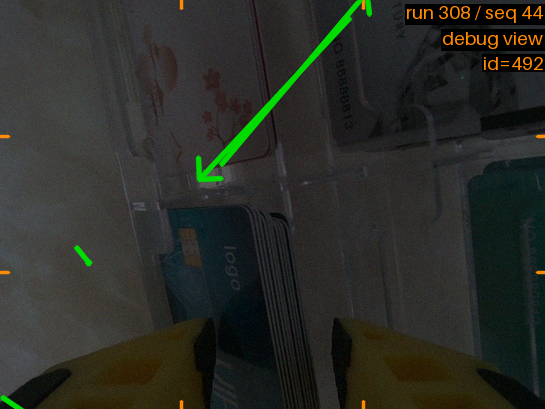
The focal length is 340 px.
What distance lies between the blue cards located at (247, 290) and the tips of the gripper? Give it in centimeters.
Around 2.3 centimeters
